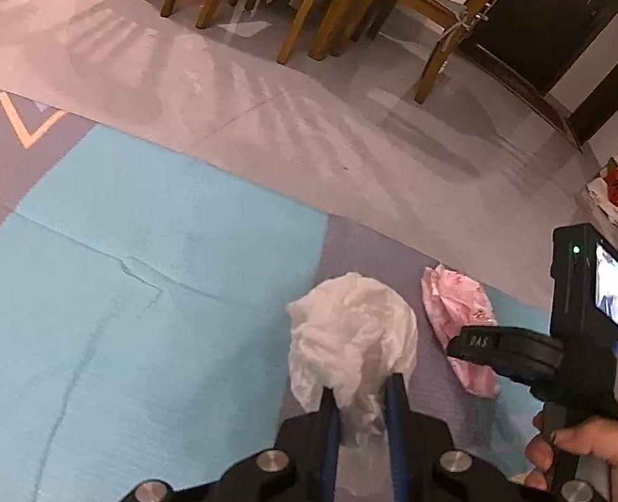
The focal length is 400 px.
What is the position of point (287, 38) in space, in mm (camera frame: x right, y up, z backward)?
(-97, 741, -1236)

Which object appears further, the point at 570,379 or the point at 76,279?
the point at 76,279

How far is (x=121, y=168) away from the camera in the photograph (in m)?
0.320

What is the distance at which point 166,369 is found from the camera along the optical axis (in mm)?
232

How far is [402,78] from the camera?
1.689m

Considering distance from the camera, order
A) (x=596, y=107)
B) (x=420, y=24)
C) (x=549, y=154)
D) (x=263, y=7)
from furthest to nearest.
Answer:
(x=596, y=107)
(x=420, y=24)
(x=549, y=154)
(x=263, y=7)

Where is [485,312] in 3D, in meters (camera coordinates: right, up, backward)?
(0.150, -0.051, -0.311)

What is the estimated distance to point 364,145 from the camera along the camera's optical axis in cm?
114.2

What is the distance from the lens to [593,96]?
317.5cm

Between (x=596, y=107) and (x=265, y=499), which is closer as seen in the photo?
(x=265, y=499)

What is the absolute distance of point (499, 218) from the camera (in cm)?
121.5

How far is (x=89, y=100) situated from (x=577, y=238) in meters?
1.039

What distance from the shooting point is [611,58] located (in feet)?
9.651

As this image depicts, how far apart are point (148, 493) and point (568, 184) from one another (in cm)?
243.1

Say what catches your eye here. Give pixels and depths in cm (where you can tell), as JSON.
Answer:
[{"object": "crumpled white plastic bag", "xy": [356, 335]}, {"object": "pink wrapper", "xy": [459, 303], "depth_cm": 31.2}]

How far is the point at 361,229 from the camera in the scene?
0.377m

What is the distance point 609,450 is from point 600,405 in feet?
0.099

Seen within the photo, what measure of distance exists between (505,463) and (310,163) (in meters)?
0.833
